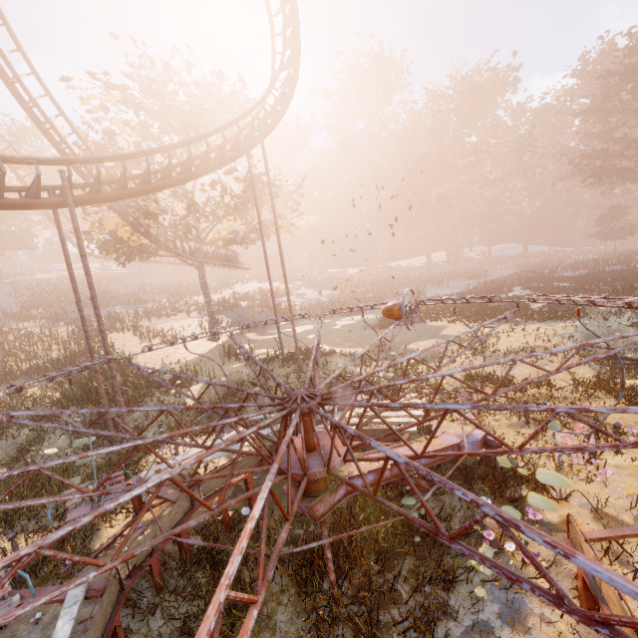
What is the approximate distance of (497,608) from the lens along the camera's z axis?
4.58m

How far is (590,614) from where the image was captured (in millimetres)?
1455

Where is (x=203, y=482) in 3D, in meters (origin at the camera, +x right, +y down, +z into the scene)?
(-2.51, 3.57, 6.94)

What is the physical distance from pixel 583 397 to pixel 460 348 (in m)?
6.10

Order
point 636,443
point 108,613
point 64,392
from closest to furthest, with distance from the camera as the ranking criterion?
1. point 636,443
2. point 108,613
3. point 64,392

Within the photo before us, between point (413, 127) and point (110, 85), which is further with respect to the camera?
point (413, 127)

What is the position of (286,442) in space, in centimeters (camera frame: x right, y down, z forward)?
(-33, 127, 329)

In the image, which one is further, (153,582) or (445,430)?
(445,430)

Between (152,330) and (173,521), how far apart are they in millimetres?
23512

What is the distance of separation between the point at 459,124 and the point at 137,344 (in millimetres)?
59712

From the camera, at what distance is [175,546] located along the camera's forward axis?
6160mm

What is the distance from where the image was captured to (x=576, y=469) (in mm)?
6973

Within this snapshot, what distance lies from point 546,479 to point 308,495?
339cm

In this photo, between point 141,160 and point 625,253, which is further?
point 625,253

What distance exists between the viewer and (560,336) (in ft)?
47.6

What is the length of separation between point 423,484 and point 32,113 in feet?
72.2

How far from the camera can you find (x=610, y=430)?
821cm

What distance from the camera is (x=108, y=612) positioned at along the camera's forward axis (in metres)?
4.55

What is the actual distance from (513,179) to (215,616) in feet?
238

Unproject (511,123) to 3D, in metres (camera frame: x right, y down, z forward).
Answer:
(43.88, -44.56, 72.56)

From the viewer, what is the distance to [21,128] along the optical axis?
5144 cm

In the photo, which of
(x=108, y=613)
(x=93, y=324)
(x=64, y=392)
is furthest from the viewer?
(x=93, y=324)

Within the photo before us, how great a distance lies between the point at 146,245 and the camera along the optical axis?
2267 cm
